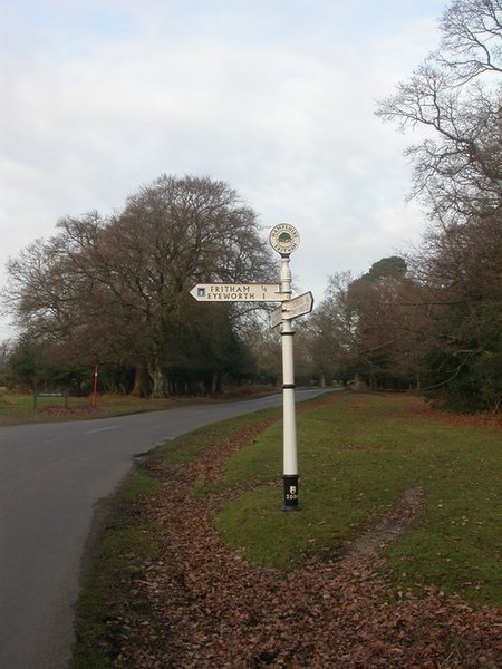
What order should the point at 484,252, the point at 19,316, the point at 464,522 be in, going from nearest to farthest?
the point at 464,522
the point at 484,252
the point at 19,316

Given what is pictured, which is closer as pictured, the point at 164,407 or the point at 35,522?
the point at 35,522

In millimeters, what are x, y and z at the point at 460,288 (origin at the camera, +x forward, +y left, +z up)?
(26656, -8463, 1873)

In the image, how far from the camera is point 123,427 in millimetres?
25312

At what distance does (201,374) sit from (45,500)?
54.7 metres

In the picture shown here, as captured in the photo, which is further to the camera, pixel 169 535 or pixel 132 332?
pixel 132 332

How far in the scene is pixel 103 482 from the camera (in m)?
12.9

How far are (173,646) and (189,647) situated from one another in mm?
129

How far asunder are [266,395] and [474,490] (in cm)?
6156

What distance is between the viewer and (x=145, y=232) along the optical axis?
44.2m

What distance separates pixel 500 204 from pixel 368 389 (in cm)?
5429

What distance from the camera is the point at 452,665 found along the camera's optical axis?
4.34 m

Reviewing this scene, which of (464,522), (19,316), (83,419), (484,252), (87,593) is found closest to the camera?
(87,593)

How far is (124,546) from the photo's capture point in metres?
8.20

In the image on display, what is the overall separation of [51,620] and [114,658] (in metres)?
0.95

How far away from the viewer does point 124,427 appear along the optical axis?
25.3 meters

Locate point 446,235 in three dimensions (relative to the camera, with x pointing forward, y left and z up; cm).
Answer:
(2619, -778, 392)

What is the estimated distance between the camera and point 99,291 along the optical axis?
45.6 metres

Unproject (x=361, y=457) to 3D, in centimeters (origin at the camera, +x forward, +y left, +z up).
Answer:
(1359, -229, -254)

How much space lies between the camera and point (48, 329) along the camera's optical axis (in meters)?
48.3

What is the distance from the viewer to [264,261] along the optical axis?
156 ft

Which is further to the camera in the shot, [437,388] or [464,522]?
[437,388]

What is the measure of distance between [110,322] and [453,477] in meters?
35.3
